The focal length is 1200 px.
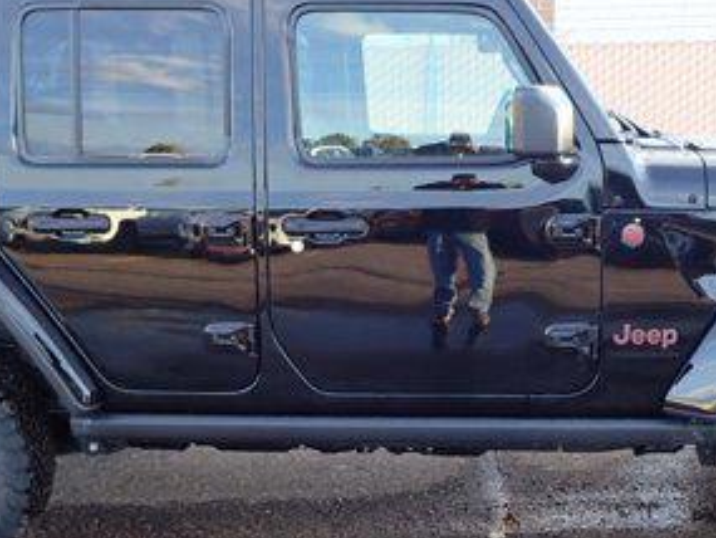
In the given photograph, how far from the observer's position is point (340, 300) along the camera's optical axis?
387 centimetres

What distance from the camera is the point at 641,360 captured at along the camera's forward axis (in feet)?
12.5

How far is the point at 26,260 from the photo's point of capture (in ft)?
12.9

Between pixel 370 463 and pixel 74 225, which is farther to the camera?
pixel 370 463

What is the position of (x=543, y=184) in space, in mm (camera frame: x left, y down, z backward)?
(-582, -262, -3772)

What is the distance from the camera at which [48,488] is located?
421 centimetres

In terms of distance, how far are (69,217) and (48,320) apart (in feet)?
1.15

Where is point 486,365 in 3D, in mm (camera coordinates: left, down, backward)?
(-415, 313, -3868)

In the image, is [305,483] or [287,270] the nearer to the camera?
[287,270]

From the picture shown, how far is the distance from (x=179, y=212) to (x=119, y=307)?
378mm

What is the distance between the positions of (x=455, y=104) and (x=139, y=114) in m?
1.02

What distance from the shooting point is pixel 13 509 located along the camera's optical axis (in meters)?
3.91

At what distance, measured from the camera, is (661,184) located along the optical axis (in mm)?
3774

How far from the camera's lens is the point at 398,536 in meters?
4.41

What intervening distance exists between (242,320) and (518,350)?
899mm

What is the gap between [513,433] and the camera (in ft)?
12.6

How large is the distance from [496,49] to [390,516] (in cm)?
185

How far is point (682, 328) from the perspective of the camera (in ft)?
12.4

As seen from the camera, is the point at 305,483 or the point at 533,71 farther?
the point at 305,483

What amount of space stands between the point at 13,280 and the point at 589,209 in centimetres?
185

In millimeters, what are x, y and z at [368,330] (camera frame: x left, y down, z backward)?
(-33, 200, -3888)
